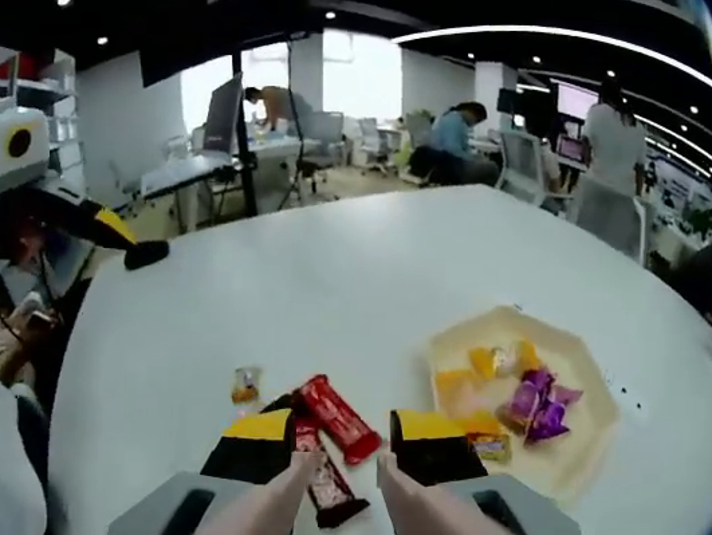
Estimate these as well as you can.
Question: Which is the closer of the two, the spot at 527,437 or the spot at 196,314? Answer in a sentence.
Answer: It looks like the spot at 527,437 is nearer.

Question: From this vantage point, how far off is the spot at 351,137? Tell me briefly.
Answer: 446.9 centimetres or so.

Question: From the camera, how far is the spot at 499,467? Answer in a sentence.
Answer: The spot at 499,467 sits about 15.6 centimetres away.

